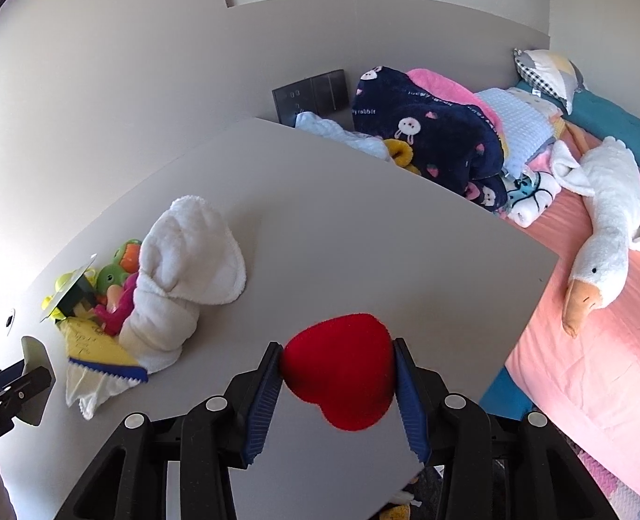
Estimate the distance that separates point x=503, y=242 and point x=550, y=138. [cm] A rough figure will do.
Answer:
78 cm
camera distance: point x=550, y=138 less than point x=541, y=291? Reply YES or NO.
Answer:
NO
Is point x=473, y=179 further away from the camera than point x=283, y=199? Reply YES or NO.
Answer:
YES
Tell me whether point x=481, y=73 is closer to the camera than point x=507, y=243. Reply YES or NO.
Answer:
NO
